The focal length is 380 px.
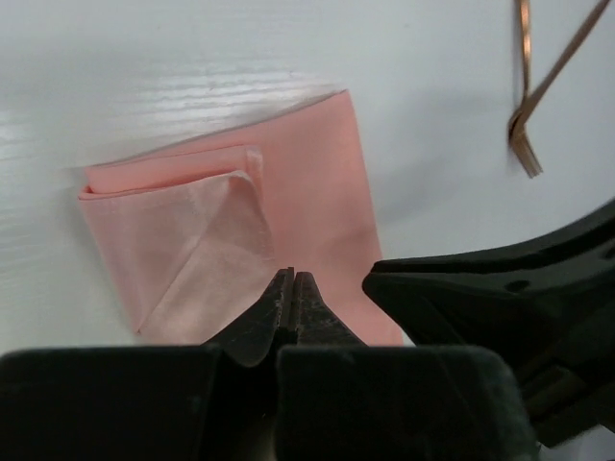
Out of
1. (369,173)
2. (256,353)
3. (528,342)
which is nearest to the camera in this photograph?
(256,353)

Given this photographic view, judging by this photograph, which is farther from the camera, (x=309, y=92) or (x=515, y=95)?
(x=515, y=95)

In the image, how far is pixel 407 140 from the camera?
0.278m

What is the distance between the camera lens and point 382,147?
0.872 feet

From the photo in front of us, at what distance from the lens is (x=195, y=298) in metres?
0.202

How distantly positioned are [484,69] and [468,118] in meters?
0.041

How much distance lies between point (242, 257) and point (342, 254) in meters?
0.077

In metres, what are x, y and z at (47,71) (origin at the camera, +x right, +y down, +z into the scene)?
(-0.109, -0.068, 0.154)

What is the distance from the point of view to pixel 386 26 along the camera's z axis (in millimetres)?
242

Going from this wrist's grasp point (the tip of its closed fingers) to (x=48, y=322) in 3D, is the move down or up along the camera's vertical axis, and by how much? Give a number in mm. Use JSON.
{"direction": "down", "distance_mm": 25}

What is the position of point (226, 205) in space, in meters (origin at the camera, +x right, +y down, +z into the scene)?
(-0.044, -0.016, 0.195)

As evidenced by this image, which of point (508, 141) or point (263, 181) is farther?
point (508, 141)

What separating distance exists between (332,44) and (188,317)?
179 millimetres

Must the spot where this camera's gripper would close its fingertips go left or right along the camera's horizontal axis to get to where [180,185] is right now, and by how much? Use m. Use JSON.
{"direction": "left", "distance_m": 0.056}

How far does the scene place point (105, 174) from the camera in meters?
0.170

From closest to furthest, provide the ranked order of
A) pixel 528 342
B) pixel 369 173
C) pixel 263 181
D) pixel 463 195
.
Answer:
pixel 528 342, pixel 263 181, pixel 369 173, pixel 463 195

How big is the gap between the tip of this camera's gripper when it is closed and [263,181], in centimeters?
8.1

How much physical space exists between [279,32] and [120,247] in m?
0.140

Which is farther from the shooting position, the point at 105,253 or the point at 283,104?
the point at 283,104

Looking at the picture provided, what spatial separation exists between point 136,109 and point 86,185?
0.043m

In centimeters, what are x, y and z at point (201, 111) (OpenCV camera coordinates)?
(-5.6, -6.4, 19.2)

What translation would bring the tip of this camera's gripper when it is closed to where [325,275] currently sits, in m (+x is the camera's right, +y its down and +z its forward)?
(0.016, 0.010, 0.106)

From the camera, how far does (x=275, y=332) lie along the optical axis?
84 millimetres

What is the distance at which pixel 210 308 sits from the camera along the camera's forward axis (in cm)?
20.9

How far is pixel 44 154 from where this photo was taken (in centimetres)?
16.1

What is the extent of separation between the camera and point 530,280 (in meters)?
0.154

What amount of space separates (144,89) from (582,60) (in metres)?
0.432
